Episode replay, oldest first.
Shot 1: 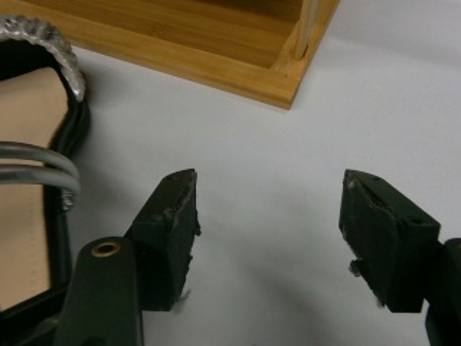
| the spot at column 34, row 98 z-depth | 17.8 centimeters |
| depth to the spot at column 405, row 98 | 19.1 centimeters |
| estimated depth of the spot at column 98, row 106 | 19.7 centimeters |
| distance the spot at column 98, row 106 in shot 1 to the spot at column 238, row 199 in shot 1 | 10.9 centimeters |
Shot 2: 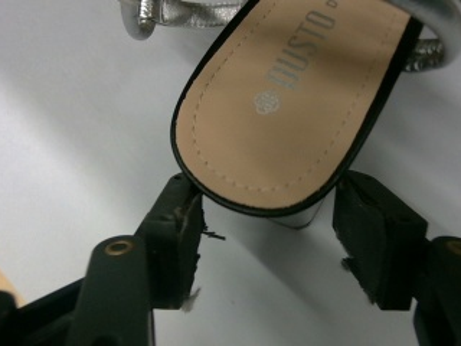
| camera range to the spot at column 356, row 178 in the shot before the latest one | 9.2 centimeters |
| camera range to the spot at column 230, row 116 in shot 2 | 8.4 centimeters |
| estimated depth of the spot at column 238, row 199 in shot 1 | 15.9 centimeters |
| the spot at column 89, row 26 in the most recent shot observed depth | 16.7 centimeters |
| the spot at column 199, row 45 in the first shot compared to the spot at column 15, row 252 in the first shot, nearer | The spot at column 15, row 252 in the first shot |
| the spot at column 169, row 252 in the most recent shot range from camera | 7.1 centimeters |
